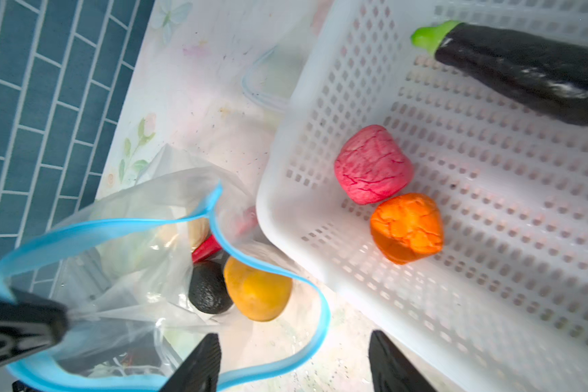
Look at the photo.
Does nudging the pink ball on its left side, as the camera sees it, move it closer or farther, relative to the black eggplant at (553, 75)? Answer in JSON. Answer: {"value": "closer"}
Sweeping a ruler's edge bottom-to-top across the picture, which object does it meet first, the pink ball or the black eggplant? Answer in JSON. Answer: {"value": "the pink ball"}
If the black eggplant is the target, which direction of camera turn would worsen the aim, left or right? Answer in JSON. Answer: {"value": "left"}
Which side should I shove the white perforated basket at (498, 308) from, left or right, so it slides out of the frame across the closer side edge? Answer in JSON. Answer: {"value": "left"}
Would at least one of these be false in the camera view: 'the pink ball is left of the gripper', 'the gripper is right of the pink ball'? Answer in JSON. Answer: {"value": "yes"}
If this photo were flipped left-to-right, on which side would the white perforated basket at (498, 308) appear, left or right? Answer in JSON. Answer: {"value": "left"}
